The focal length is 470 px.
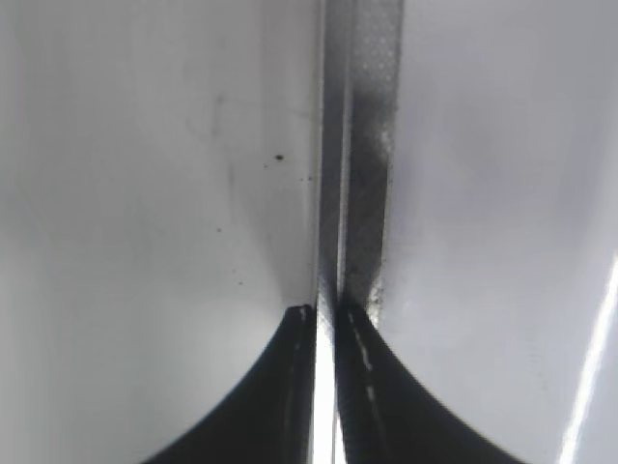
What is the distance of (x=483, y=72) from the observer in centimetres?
10.1

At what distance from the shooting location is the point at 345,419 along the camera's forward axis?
0.096 m

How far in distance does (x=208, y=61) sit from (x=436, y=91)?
49mm

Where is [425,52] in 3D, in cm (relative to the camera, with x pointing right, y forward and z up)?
(2.4, 10.0, 3.4)

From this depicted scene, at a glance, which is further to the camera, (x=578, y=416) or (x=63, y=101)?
(x=578, y=416)

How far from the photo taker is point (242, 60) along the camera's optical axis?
10.1 centimetres

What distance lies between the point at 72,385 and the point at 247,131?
0.286ft

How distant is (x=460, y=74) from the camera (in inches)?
3.99

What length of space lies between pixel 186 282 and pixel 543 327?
0.092 m

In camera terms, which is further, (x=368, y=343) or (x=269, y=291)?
(x=269, y=291)

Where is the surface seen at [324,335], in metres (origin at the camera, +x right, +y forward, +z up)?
(0.004, 0.121, -0.031)

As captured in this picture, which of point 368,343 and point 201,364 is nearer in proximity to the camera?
point 368,343

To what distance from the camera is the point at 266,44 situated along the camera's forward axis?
100mm

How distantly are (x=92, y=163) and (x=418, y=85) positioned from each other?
0.075m

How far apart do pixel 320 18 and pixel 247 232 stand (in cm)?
5.1

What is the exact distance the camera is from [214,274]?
0.120 meters

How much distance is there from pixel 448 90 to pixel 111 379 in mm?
115

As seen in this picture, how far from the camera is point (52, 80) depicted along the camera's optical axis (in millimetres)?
101

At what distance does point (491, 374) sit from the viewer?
5.06 inches

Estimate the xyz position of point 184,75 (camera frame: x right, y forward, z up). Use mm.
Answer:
(-27, 103, 30)

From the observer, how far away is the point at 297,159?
0.109 meters
